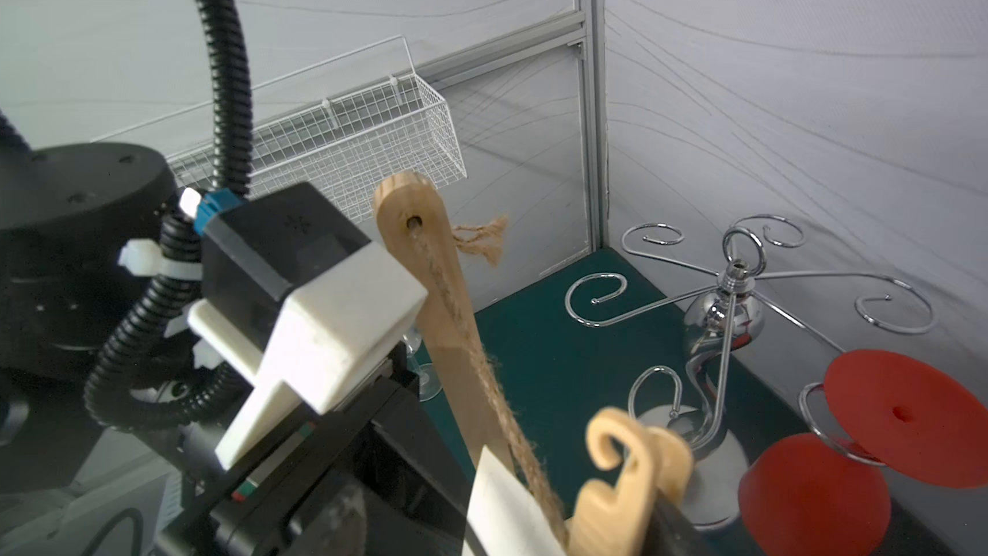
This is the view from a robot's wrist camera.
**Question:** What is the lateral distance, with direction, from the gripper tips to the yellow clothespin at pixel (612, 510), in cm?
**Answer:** right: 2

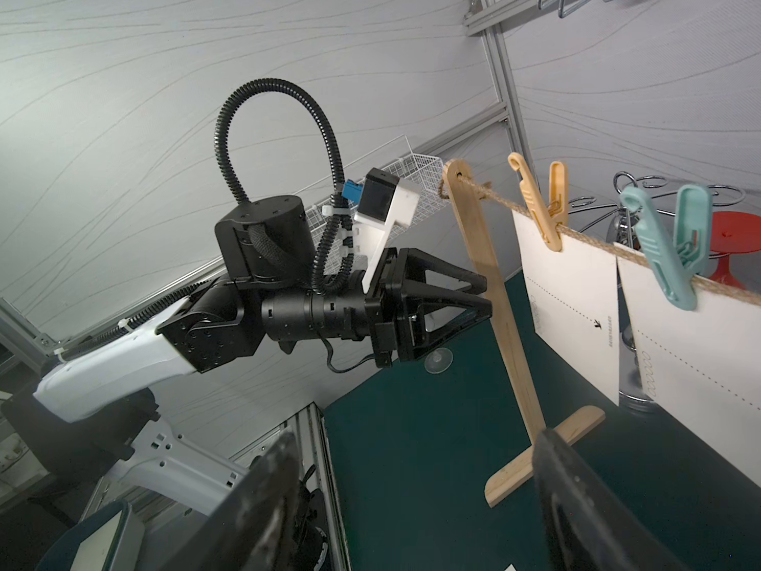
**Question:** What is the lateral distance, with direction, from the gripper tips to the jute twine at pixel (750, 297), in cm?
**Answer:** right: 17

